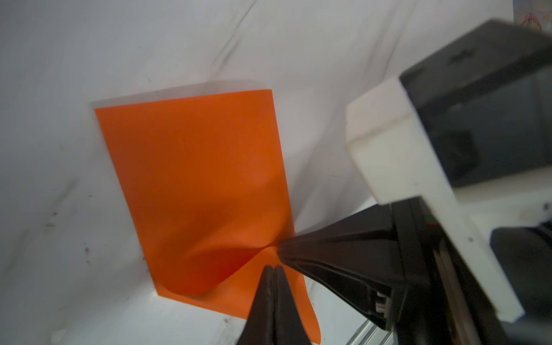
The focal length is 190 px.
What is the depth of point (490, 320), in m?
0.071
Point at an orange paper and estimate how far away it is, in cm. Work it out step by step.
Position in the image: (196, 152)
Edge pixels: (183, 98), (217, 311)
Apparent size = sqrt((217 - 183)^2 + (311 - 98)^2) = 216 px
Physical size ≈ 12.3 cm
Depth = focal length * physical size / apparent size = 190 * 12.3 / 216 = 10.8 cm
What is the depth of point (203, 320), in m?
0.127
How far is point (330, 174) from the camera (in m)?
0.170
